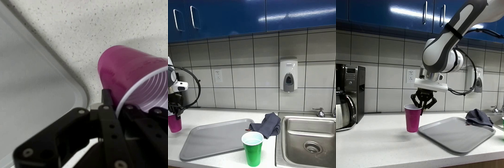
Which is farther away in this picture, pixel <94, 91> or the cup at <126, 68>?
A) pixel <94, 91> B) the cup at <126, 68>
A
Which is farther away in this picture, pixel <101, 107> or pixel <146, 13>?
A) pixel <146, 13> B) pixel <101, 107>
A
Which is farther away in this picture, pixel <96, 116> or pixel <152, 16>?
A) pixel <152, 16> B) pixel <96, 116>
A
Which is farther away in this picture, pixel <108, 76> or pixel <106, 43>?
A) pixel <106, 43> B) pixel <108, 76>
A
